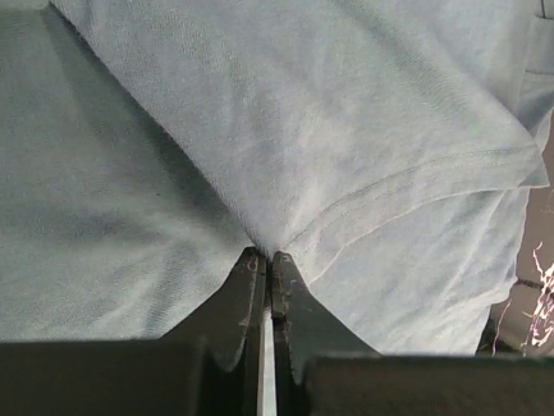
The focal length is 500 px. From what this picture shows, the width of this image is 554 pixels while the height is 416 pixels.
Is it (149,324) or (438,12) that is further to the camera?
(438,12)

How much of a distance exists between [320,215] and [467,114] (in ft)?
0.267

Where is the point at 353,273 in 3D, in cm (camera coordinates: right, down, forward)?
(3.5, 3.0, 22.9)

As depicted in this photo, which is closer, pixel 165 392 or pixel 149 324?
pixel 165 392

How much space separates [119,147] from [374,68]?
3.83 inches

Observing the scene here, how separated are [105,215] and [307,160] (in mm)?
73

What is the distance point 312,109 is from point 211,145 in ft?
0.138

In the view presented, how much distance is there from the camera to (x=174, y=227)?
0.540 ft

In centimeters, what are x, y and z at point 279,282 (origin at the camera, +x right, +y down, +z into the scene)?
(0.1, 1.7, 11.5)

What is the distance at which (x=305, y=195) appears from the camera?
18.5 cm

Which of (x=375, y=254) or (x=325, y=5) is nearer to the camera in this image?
(x=325, y=5)

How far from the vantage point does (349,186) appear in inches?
7.95

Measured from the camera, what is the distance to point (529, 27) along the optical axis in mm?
234

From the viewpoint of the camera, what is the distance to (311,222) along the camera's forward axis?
19.5cm

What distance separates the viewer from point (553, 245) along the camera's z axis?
36.2 cm

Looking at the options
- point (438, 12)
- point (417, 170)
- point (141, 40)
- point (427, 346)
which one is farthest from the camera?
point (427, 346)

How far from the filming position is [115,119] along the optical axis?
0.458ft

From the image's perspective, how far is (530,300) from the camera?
1.223ft

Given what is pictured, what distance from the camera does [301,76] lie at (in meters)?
0.168

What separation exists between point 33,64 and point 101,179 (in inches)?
1.43

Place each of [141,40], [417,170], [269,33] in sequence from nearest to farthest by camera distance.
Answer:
[141,40] → [269,33] → [417,170]

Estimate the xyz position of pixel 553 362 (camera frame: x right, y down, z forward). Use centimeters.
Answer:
(1.9, 1.1, 3.4)
